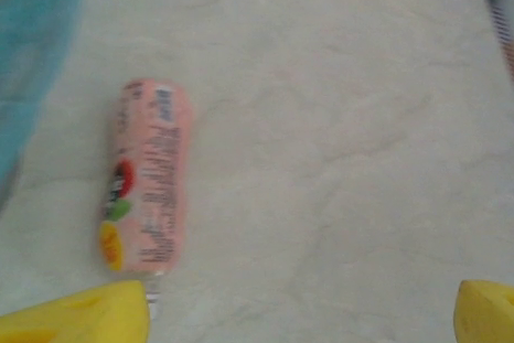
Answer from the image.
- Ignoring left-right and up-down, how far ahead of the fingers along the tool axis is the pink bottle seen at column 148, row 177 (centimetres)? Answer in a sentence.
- The fingertips would come level with the pink bottle seen at column 148, row 177 after a forward move of 24.3 cm.
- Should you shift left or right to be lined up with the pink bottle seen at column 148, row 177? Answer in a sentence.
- From the hand's current position, the pink bottle seen at column 148, row 177 is to the left.
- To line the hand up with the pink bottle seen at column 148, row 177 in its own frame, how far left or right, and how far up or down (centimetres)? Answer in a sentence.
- To center the pink bottle seen at column 148, row 177 on the tool axis, the gripper moves 12.5 cm to the left and 11.4 cm down.
